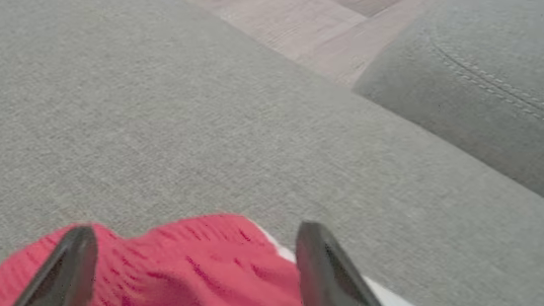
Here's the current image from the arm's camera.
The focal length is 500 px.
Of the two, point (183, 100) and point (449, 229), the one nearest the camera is point (449, 229).
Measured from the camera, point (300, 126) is 24.2 cm away.
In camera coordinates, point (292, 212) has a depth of 19.1 cm.
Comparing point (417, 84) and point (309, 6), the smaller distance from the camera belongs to point (417, 84).
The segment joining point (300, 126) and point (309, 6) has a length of 94.1 cm.
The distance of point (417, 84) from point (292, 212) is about 24.1 cm.
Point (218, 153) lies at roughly 21.1 cm from the camera.
